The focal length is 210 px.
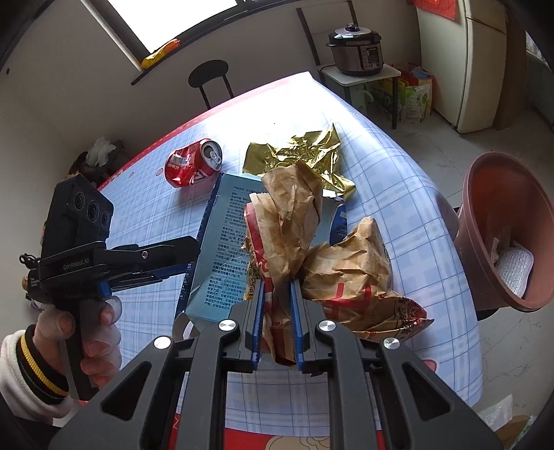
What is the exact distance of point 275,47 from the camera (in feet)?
2.963

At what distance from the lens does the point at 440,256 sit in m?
0.131

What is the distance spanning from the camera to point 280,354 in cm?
11.1

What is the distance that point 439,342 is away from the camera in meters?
0.109

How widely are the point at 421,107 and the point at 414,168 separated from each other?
1373 millimetres

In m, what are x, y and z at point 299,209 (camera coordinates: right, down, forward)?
(0.014, -0.013, 0.128)

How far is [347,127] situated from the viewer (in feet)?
0.823

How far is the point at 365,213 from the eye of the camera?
0.199 meters

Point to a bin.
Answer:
(474, 194)

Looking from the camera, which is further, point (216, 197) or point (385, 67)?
point (385, 67)

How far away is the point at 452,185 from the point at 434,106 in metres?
0.705

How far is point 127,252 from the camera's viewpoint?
0.112 metres

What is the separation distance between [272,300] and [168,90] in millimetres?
1381

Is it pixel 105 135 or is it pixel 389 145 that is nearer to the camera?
pixel 389 145

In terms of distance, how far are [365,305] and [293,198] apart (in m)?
0.078

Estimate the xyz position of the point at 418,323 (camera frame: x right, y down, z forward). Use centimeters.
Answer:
(8.6, 5.6, 9.8)

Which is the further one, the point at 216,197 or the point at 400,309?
the point at 216,197

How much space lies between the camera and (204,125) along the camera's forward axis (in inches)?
17.64
